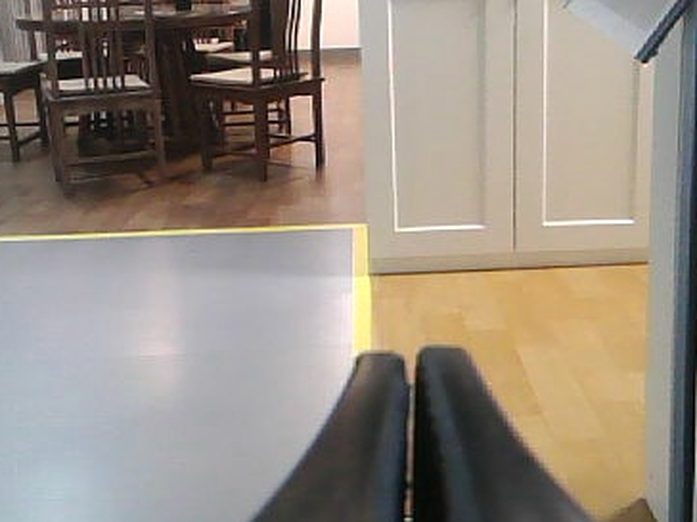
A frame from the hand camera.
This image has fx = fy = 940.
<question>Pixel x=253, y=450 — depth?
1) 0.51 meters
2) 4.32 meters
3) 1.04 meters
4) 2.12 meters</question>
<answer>4) 2.12 meters</answer>
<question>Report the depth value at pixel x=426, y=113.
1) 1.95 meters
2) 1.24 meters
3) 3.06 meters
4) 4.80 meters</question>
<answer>3) 3.06 meters</answer>
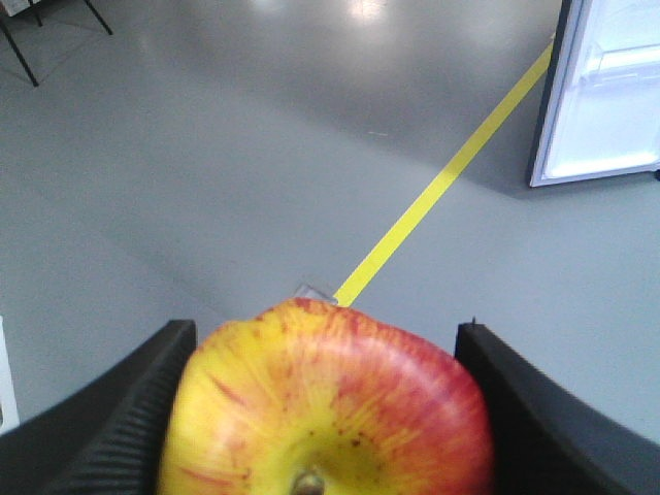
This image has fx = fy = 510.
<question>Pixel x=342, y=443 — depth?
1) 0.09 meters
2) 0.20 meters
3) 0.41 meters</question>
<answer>1) 0.09 meters</answer>
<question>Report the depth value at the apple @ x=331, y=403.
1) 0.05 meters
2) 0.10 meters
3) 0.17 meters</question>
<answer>2) 0.10 meters</answer>
